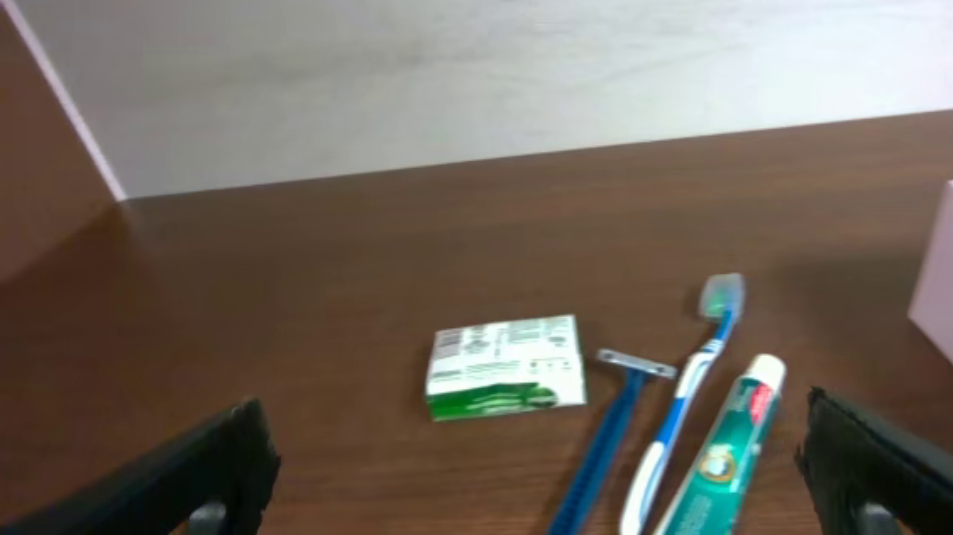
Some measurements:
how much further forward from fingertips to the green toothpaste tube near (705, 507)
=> Still 8.8 centimeters.
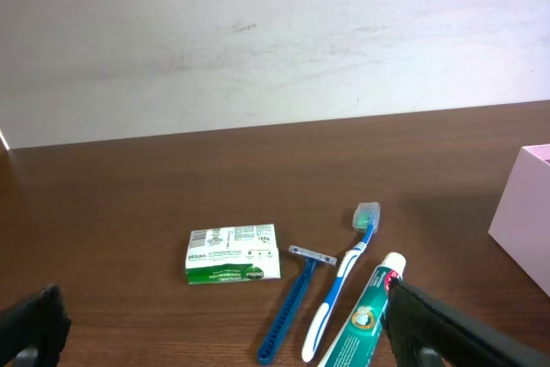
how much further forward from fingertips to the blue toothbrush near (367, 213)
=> Still 22.5 centimeters.
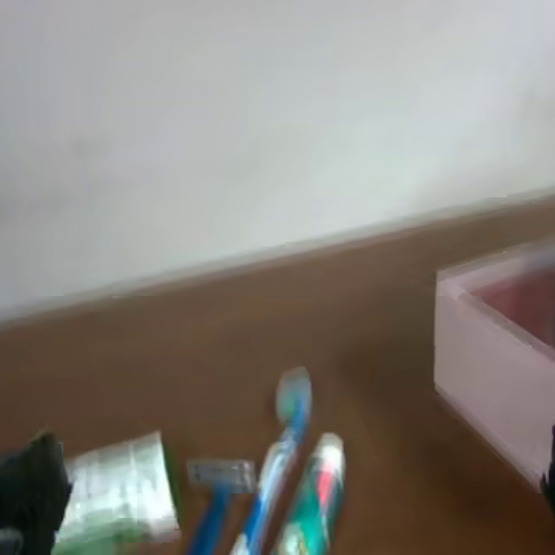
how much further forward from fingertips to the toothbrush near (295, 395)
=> Still 23.2 centimeters.
